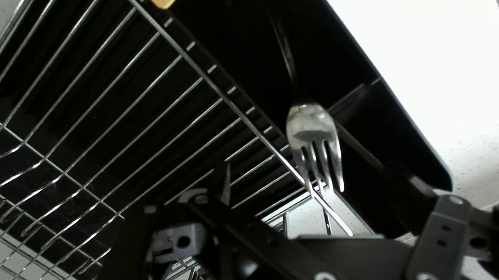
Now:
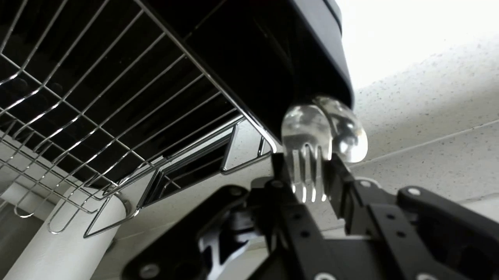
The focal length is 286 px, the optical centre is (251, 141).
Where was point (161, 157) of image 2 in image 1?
hidden
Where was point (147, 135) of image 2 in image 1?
hidden
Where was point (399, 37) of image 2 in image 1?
[424, 121]
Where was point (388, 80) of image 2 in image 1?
hidden
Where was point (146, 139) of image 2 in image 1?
hidden
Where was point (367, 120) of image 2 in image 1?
hidden
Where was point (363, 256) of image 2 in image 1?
on the gripper
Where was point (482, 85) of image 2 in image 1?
out of view
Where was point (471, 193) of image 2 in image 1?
out of view
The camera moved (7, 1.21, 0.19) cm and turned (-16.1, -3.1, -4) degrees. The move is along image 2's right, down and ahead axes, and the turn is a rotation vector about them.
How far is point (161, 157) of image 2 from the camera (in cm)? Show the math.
Match in image 1: hidden, so can't triangulate
Depth: about 39.9 cm
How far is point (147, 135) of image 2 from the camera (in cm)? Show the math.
Match in image 1: hidden, so can't triangulate
Depth: about 36.9 cm
